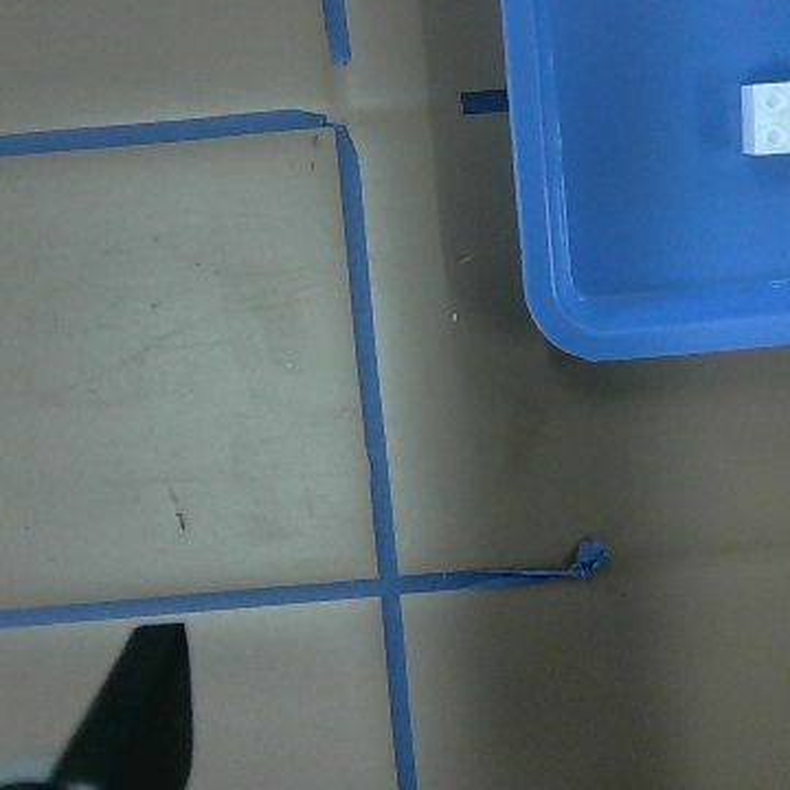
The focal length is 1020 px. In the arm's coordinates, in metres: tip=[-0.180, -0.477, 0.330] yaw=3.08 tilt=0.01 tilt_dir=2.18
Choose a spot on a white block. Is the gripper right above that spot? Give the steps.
White block: pixel (784, 115)
Going straight down, the gripper lands at: (453, 301)
Offset right in the image ~ 0.152 m
Offset up in the image ~ 0.087 m
Image right, in the arm's axes = (cos(yaw), sin(yaw)) = (cos(3.08), sin(3.08)) = (-0.998, 0.062)
Image up, in the arm's axes = (-sin(yaw), cos(yaw)) = (-0.062, -0.998)
Move = offset right * image right + offset up * image up = 0.152 * (-0.998, 0.062) + 0.087 * (-0.062, -0.998) = (-0.157, -0.077) m
Target = tip + move = (-0.180, -0.477) + (-0.157, -0.077) = (-0.337, -0.554) m
Length of the move = sqrt((-0.157)**2 + (-0.077)**2) = 0.175 m
Lined up (within 0.02 m)? 0.175 >= 0.02, so no
